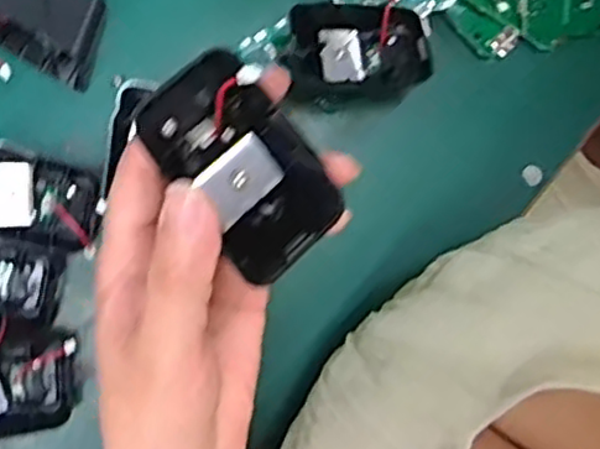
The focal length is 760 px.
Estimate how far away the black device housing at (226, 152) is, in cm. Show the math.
Endpoints: (168, 79), (305, 254)
True size ≈ 7.2 cm
Size in pixels = √((305 - 168)² + (254 - 79)²) = 222 px
Depth = focal length · true size / size in pixels = 760 · 7.2 / 222 = 24.6 cm
